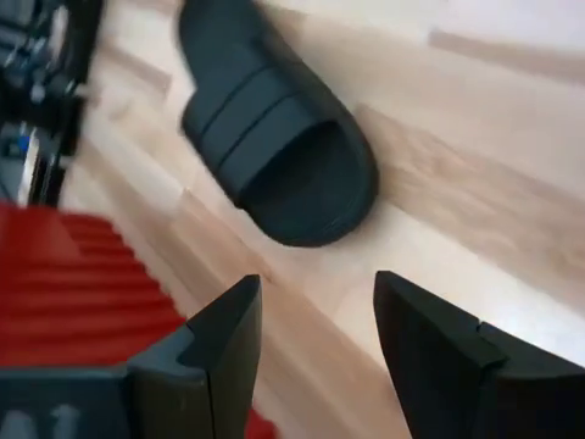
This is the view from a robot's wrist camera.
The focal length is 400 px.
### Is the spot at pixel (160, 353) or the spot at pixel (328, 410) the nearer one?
Between the spot at pixel (160, 353) and the spot at pixel (328, 410), the one more in the foreground is the spot at pixel (160, 353).

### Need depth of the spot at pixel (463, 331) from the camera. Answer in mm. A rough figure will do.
The camera is separated from the spot at pixel (463, 331) by 70 mm.

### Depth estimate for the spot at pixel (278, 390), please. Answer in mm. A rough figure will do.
The depth of the spot at pixel (278, 390) is 297 mm.

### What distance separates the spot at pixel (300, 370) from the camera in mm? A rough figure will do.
The spot at pixel (300, 370) lies at roughly 285 mm from the camera.

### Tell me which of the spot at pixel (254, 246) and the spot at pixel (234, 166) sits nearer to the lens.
Of the spot at pixel (254, 246) and the spot at pixel (234, 166), nearest the camera position is the spot at pixel (234, 166).

